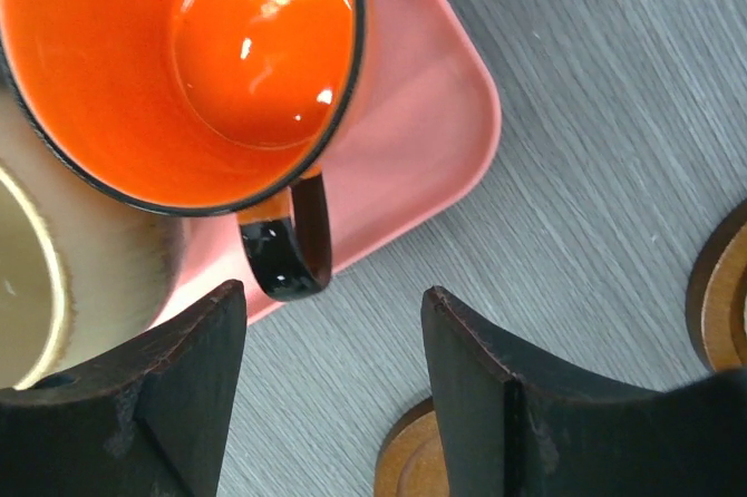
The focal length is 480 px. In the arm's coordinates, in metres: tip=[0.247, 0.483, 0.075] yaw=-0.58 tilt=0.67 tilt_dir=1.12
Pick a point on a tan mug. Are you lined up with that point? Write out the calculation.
Tan mug: pixel (1, 265)
Spot straight below the gripper: (345, 257)
Gap right in the picture: about -0.118 m
Gap up in the picture: about 0.004 m
Picture right, in the arm's axes = (cos(yaw), sin(yaw)) = (cos(-0.58), sin(-0.58)) = (0.836, -0.548)
Picture up, in the arm's axes = (-sin(yaw), cos(yaw)) = (0.548, 0.836)
Move = gap right * picture right + gap up * picture up = -0.118 * (0.836, -0.548) + 0.004 * (0.548, 0.836) = (-0.096, 0.068) m
New position = tip + move = (0.247, 0.483) + (-0.096, 0.068) = (0.151, 0.551) m
Length of the move = sqrt((-0.096)^2 + 0.068^2) = 0.118 m
Lined up (within 0.02 m)? 0.118 >= 0.02, so no
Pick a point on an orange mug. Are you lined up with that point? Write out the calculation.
Orange mug: pixel (182, 65)
Spot straight below the gripper: (345, 257)
Gap right in the picture: about -0.063 m
Gap up in the picture: about 0.075 m
Picture right, in the arm's axes = (cos(yaw), sin(yaw)) = (cos(-0.58), sin(-0.58)) = (0.836, -0.548)
Picture up, in the arm's axes = (-sin(yaw), cos(yaw)) = (0.548, 0.836)
Move = gap right * picture right + gap up * picture up = -0.063 * (0.836, -0.548) + 0.075 * (0.548, 0.836) = (-0.012, 0.097) m
New position = tip + move = (0.247, 0.483) + (-0.012, 0.097) = (0.235, 0.580) m
Length of the move = sqrt((-0.012)^2 + 0.097^2) = 0.098 m
Lined up (within 0.02 m)? 0.098 >= 0.02, so no
